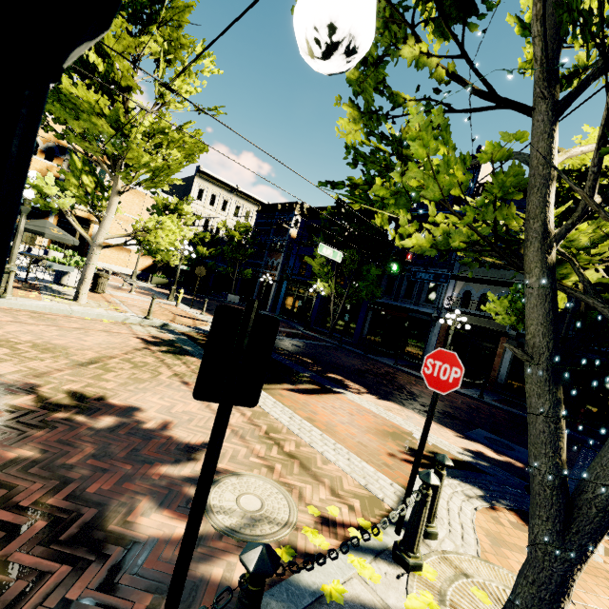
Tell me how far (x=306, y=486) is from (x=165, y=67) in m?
12.3

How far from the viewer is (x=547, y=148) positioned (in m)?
2.57

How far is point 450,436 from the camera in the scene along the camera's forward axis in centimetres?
748

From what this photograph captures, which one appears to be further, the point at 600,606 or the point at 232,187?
the point at 232,187

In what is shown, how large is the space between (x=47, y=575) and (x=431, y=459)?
5.67 m

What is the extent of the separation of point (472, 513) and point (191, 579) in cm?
379

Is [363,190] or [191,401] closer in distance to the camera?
[363,190]

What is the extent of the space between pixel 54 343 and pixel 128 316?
13.7 feet

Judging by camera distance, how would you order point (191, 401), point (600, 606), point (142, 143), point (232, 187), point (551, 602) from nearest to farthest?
point (551, 602) → point (600, 606) → point (191, 401) → point (142, 143) → point (232, 187)

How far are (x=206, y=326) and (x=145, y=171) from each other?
6.31 meters

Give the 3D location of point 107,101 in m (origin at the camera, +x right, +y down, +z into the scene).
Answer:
(-5.19, -5.34, 8.01)

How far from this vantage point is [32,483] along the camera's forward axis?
9.15 feet

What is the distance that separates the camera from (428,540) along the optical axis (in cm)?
327

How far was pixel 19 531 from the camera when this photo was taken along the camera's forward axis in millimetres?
2330

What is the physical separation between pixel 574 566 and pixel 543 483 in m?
0.51

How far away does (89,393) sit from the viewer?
4.74 m

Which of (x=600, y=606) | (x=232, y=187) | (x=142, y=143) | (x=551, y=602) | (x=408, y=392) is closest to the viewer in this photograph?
(x=551, y=602)

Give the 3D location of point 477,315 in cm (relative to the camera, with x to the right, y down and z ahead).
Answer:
(971, 62, 1712)

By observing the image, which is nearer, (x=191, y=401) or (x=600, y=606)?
(x=600, y=606)

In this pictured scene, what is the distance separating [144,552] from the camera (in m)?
2.43

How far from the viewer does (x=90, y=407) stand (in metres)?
4.34

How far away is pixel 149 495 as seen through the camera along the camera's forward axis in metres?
3.03

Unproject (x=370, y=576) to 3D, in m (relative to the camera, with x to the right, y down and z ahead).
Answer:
(0.56, 2.32, 2.60)
